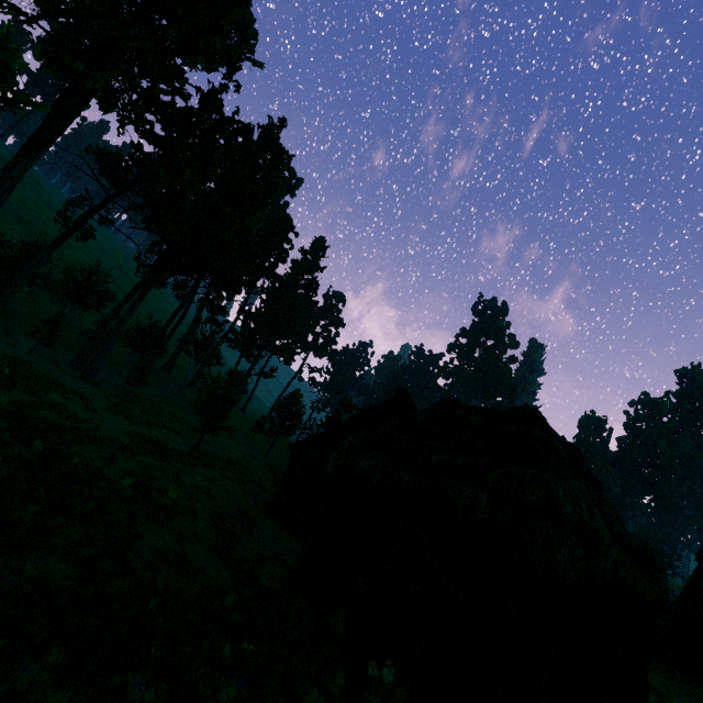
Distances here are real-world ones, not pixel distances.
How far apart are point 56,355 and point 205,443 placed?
645 inches

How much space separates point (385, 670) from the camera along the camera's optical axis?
502cm

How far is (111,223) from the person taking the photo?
1026 inches

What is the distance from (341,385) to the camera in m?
76.9

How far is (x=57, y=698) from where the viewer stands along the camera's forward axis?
9.87ft

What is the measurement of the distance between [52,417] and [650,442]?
96.5 metres

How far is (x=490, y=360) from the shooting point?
7694 centimetres

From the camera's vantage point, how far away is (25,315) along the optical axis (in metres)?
38.9

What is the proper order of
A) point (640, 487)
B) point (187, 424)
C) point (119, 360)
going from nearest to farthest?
point (187, 424)
point (119, 360)
point (640, 487)

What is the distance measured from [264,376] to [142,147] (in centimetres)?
3440

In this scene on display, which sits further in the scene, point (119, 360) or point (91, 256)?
point (91, 256)

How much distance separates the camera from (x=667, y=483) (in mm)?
69312

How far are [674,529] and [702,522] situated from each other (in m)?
6.11

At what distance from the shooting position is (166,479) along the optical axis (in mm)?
11023

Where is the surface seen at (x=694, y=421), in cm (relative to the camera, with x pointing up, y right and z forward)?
(-1548, 7617, 7800)

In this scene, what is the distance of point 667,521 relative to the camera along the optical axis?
77.4 meters

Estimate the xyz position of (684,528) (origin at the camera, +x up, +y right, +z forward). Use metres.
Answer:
(-39.40, 74.04, 78.06)

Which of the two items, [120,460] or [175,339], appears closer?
[120,460]

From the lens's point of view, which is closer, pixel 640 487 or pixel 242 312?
pixel 242 312

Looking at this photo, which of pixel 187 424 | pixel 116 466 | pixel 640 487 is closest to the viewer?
pixel 116 466

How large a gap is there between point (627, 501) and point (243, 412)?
8576cm

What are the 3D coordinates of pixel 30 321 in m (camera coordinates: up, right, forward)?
(3.33, -35.42, 38.75)

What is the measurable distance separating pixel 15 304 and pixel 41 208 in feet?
118
